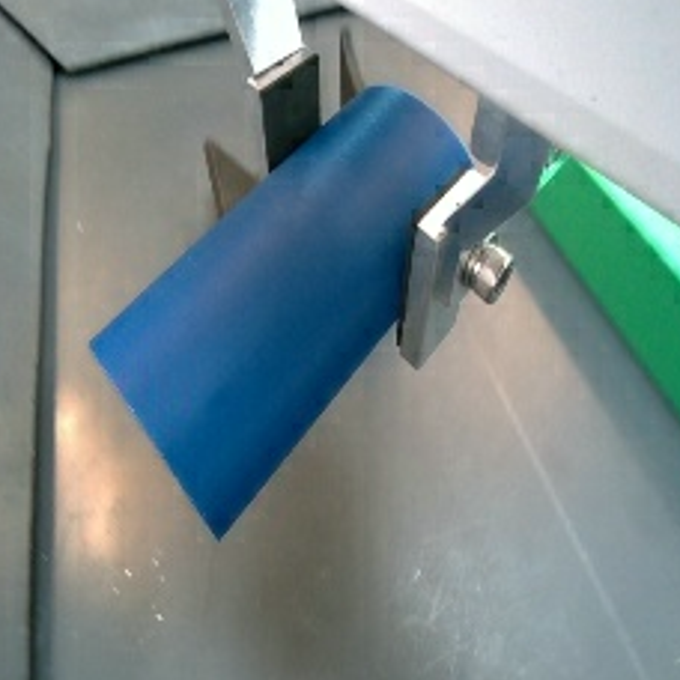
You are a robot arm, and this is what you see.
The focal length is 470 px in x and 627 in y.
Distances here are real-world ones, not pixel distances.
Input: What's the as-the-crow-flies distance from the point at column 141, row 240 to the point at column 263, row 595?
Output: Approximately 20.8 cm
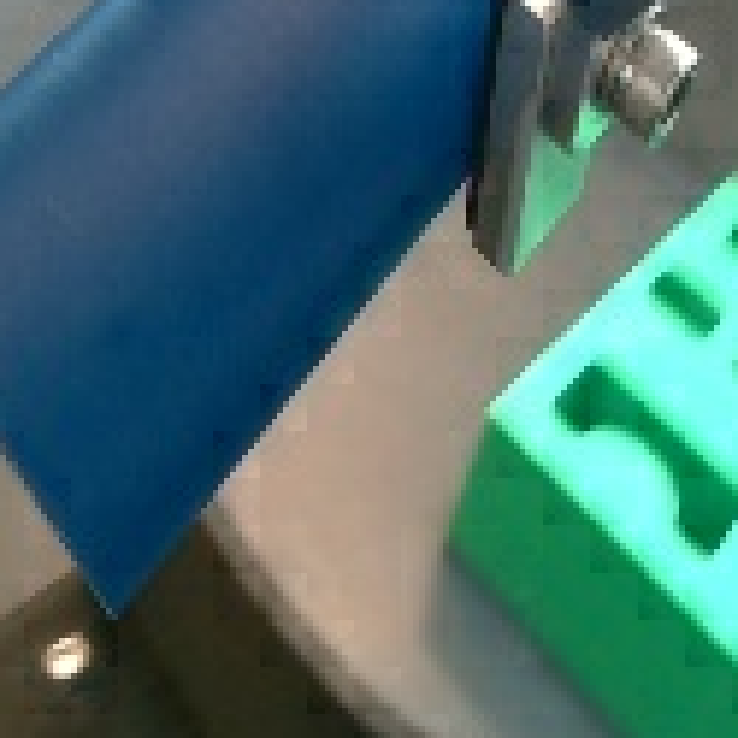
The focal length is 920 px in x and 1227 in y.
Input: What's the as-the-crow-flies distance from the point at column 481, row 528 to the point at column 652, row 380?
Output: Approximately 7.8 cm
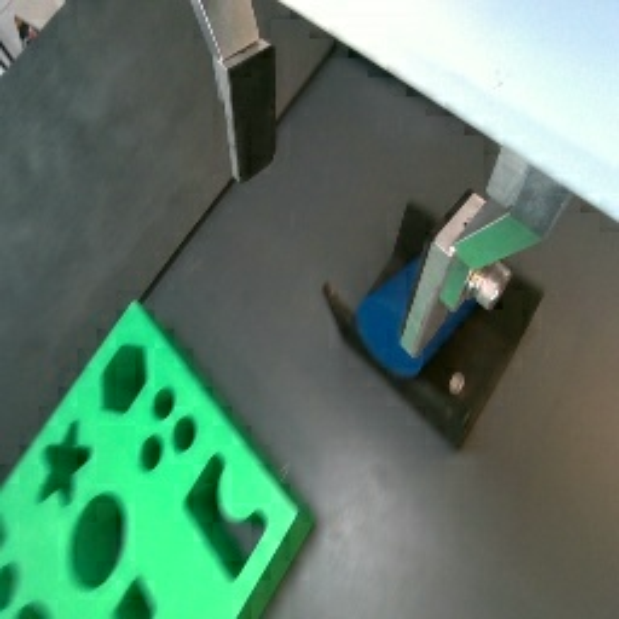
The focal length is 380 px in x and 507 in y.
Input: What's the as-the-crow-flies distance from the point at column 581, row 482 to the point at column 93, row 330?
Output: Approximately 46.2 cm
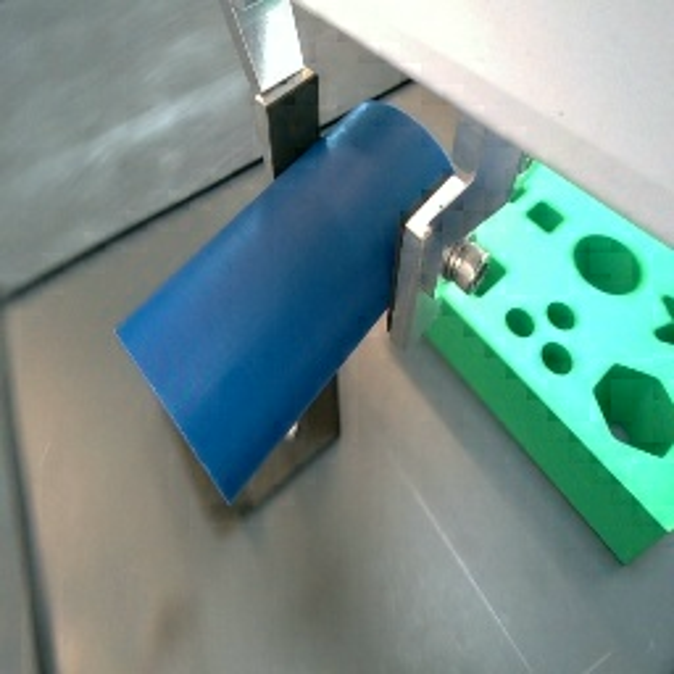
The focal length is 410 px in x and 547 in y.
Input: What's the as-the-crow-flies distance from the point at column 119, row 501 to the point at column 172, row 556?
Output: Approximately 5.8 cm
